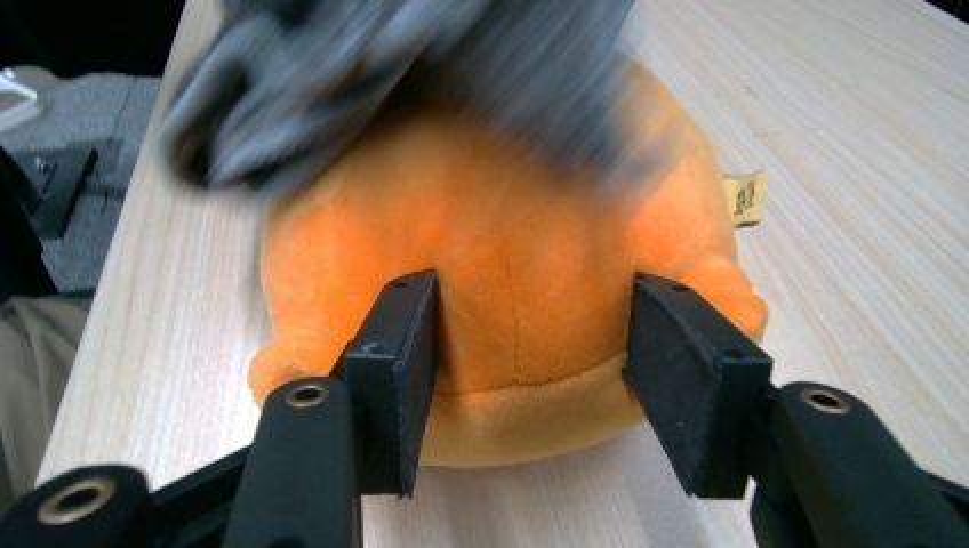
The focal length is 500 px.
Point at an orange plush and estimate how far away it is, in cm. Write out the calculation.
Pixel: (439, 199)
Endpoints: (468, 113), (527, 460)
Span in pixels = sqrt((527 - 468)**2 + (460 - 113)**2) = 352 px
Actual span ~ 7.4 cm
Distance = focal length * actual span / span in pixels = 500 * 7.4 / 352 = 10.5 cm
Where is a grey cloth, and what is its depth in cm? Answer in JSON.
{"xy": [42, 323], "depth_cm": 25.4}
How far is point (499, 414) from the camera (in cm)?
10.2
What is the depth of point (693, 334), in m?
0.077
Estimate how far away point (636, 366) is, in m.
0.098
